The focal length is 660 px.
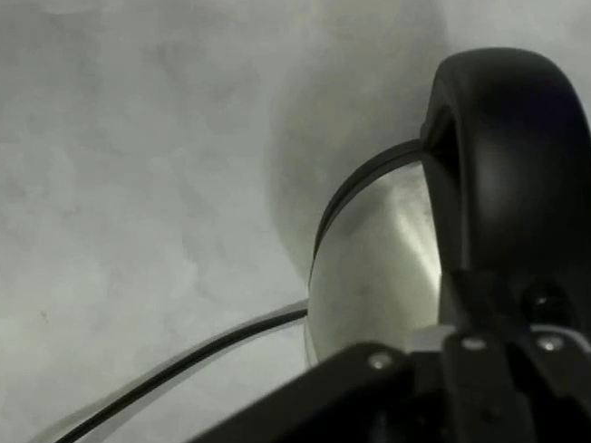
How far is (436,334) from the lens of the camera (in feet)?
0.46

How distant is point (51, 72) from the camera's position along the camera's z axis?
385 mm

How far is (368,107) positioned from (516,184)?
0.691 ft

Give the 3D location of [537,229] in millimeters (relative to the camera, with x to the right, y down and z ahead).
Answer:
(62, 2, 166)

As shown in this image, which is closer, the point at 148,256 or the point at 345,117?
the point at 345,117

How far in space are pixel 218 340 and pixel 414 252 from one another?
0.663ft

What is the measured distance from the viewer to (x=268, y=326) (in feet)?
1.38

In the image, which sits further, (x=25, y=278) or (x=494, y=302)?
(x=25, y=278)

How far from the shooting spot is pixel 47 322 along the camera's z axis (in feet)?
1.44

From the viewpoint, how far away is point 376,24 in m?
0.36

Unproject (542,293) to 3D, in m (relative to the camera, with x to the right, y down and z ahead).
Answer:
(0.062, 0.018, 0.162)

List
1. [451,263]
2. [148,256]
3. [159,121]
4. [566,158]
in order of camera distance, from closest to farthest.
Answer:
[566,158], [451,263], [159,121], [148,256]

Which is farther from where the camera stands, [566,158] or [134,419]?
[134,419]

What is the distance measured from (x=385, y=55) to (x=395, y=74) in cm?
1.2

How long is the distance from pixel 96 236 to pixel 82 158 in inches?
1.89

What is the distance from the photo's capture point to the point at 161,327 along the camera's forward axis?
43.2cm

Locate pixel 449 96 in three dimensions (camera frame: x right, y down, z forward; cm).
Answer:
(5.0, -4.1, 21.3)

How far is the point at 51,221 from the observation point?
415 mm

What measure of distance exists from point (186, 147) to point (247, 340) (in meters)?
0.13

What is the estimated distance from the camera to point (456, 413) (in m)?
0.10

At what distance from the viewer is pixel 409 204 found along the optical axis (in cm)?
28.6

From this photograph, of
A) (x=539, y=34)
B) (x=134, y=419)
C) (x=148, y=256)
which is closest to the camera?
(x=539, y=34)

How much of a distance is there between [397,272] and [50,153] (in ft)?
0.78
